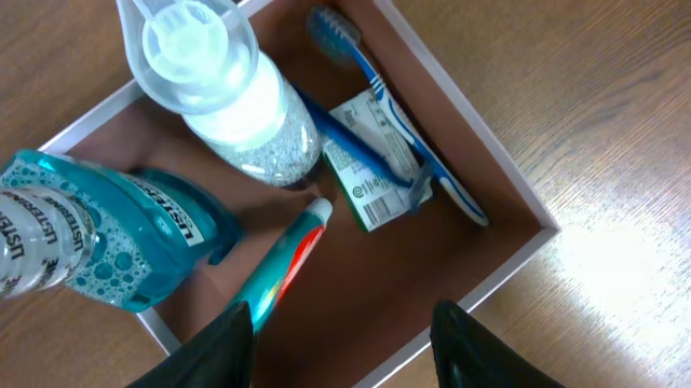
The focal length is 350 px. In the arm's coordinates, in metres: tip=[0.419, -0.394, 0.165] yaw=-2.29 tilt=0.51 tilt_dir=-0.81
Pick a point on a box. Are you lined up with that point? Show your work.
Box: pixel (343, 333)
Where the gripper would land: (333, 251)
Offset right in the image: about 0.007 m
Offset up in the image: about -0.060 m
Image right, in the arm's axes = (cos(yaw), sin(yaw)) = (cos(-2.29), sin(-2.29)) = (-0.659, -0.752)
Image up, in the arm's axes = (-sin(yaw), cos(yaw)) = (0.752, -0.659)
Move = offset right * image right + offset up * image up = 0.007 * (-0.659, -0.752) + (-0.060) * (0.752, -0.659) = (-0.050, 0.034) m
Goal = tip + move = (0.419, -0.394) + (-0.050, 0.034) = (0.369, -0.360) m
Distance to move = sqrt((-0.050)^2 + 0.034^2) = 0.060 m
Lined up (within 0.02 m)? 0.060 >= 0.02, so no
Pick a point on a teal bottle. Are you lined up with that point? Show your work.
Teal bottle: pixel (164, 225)
Where the gripper would land: (333, 251)
Offset right in the image: about -0.074 m
Offset up in the image: about 0.023 m
Image right, in the arm's axes = (cos(yaw), sin(yaw)) = (cos(-2.29), sin(-2.29)) = (-0.659, -0.752)
Image up, in the arm's axes = (-sin(yaw), cos(yaw)) = (0.752, -0.659)
Move = offset right * image right + offset up * image up = -0.074 * (-0.659, -0.752) + 0.023 * (0.752, -0.659) = (0.066, 0.040) m
Goal = tip + move = (0.419, -0.394) + (0.066, 0.040) = (0.485, -0.354) m
Distance to move = sqrt(0.066^2 + 0.040^2) = 0.077 m
Lined up (within 0.02 m)? 0.077 >= 0.02, so no
